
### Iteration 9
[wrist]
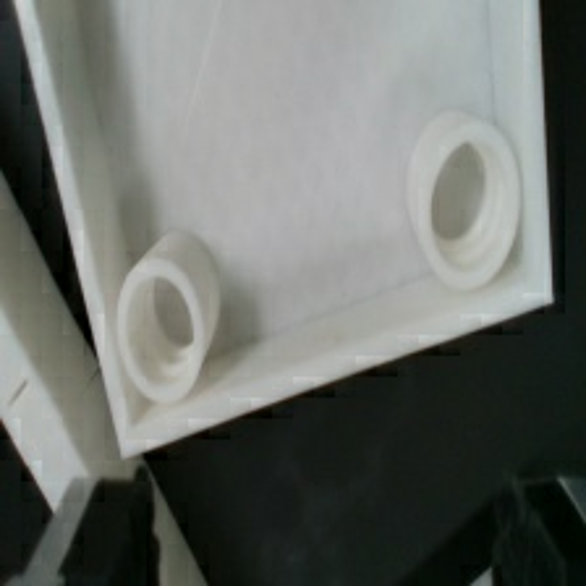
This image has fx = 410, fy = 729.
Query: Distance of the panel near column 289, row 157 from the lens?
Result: Maybe 16.6cm.
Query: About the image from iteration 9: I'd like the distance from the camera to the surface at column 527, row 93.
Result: Depth: 13.3cm.

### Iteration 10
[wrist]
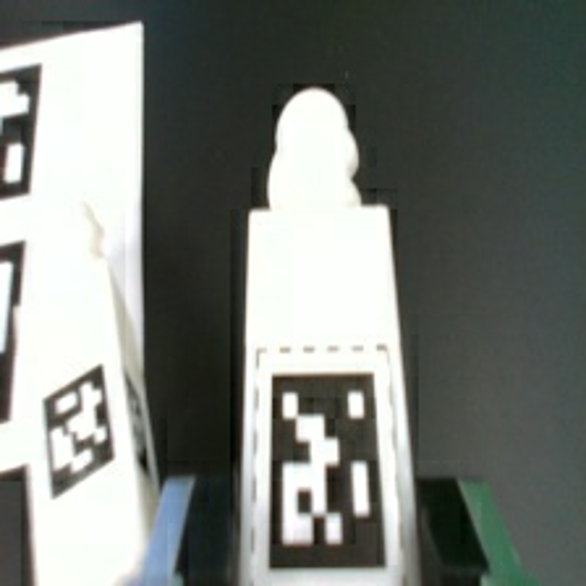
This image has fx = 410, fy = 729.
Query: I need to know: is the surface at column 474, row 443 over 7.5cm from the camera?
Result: yes
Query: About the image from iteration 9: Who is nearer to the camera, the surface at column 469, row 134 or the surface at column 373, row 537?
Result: The surface at column 469, row 134 sits closer.
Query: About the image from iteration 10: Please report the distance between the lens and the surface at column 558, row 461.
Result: The surface at column 558, row 461 sits about 16.1cm away.

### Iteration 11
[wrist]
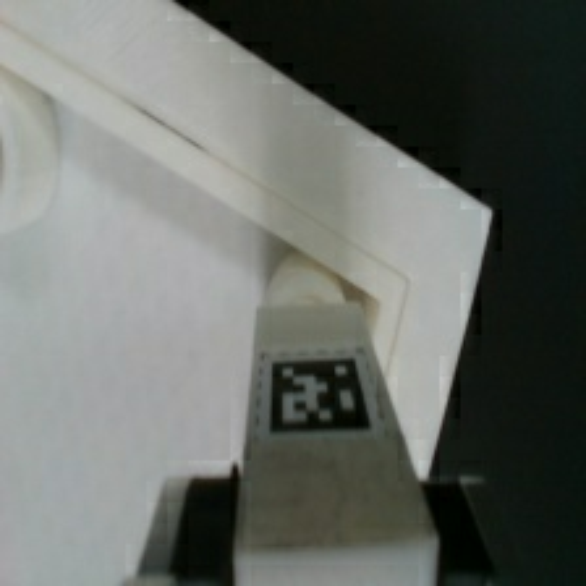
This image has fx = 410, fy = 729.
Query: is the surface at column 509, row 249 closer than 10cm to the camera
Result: no
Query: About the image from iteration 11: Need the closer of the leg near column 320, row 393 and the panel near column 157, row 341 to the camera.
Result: The leg is nearer.
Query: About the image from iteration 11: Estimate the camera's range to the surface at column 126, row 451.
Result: I'd say 17.0cm.

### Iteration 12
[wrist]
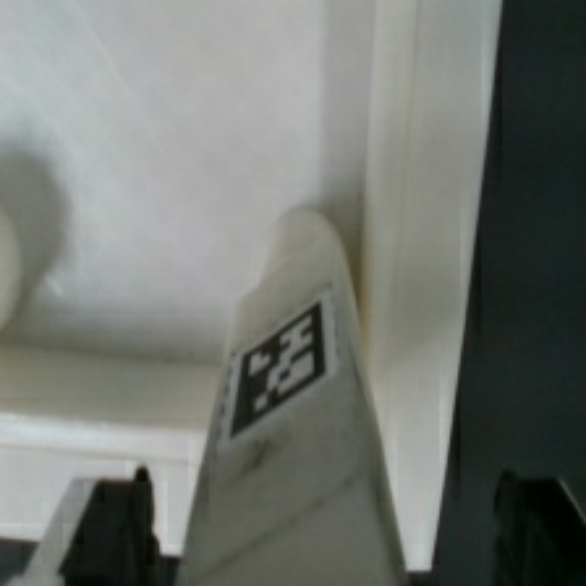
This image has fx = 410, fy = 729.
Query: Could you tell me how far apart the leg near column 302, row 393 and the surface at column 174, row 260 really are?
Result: Close to 8.0cm.
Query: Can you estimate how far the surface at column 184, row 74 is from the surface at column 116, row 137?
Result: Approximately 2.6cm.
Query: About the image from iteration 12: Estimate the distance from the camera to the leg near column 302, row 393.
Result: I'd say 8.0cm.
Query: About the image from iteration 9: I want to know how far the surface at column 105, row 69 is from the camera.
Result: The depth is 16.3cm.
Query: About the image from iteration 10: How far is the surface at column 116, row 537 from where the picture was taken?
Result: Maybe 12.2cm.
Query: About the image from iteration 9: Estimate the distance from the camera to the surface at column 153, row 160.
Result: About 16.8cm.
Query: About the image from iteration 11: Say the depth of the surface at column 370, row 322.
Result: The depth is 13.8cm.
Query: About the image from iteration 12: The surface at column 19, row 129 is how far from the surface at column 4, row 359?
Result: About 4.6cm apart.
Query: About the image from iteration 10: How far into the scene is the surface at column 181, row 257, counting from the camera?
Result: The camera is 18.5cm from the surface at column 181, row 257.
